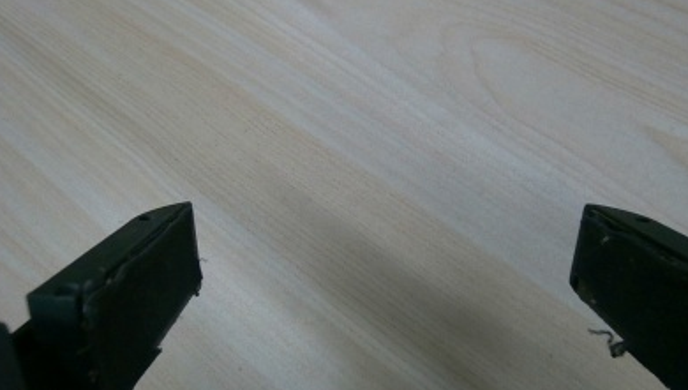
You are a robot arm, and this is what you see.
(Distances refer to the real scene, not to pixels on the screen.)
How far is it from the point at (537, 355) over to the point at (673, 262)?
7.5 centimeters.
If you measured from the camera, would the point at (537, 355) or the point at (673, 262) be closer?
The point at (673, 262).
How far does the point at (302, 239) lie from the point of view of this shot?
14.4 centimeters.
